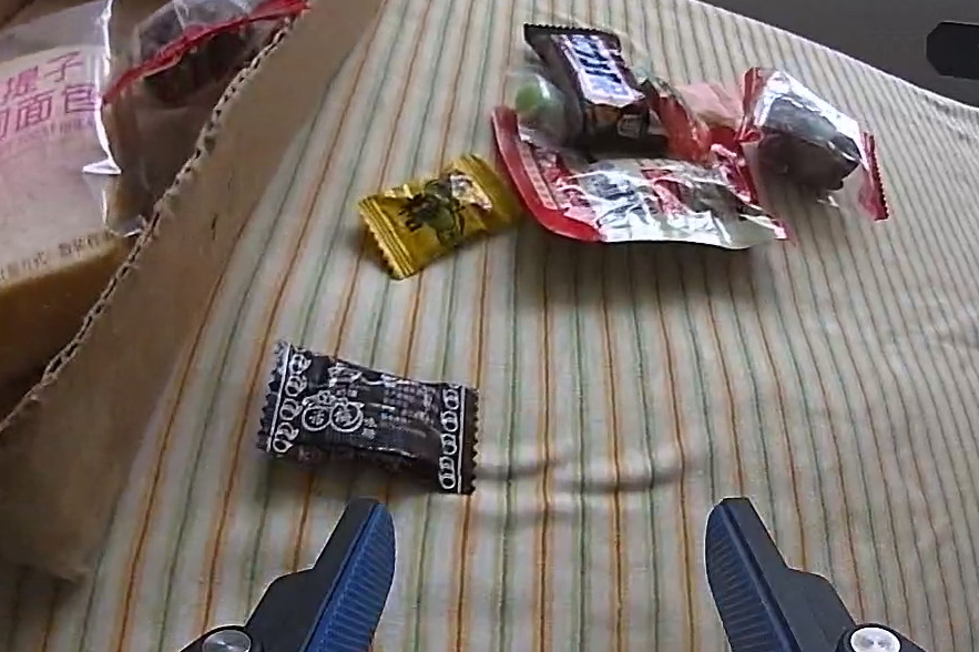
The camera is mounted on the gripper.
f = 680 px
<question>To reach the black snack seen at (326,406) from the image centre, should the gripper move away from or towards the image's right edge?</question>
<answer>Away from</answer>
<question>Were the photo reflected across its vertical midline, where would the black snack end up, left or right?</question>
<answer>Right</answer>
